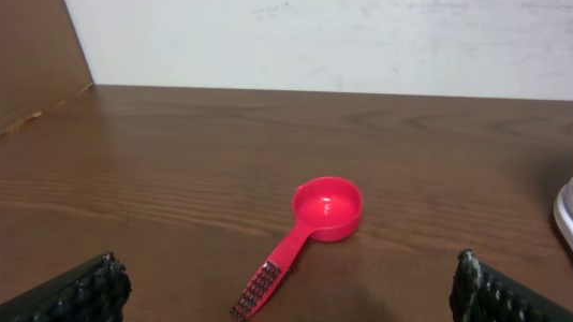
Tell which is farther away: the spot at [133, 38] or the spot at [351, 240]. The farther one is the spot at [133, 38].
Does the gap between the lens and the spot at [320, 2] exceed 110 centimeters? nope
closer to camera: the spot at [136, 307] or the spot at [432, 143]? I'd say the spot at [136, 307].
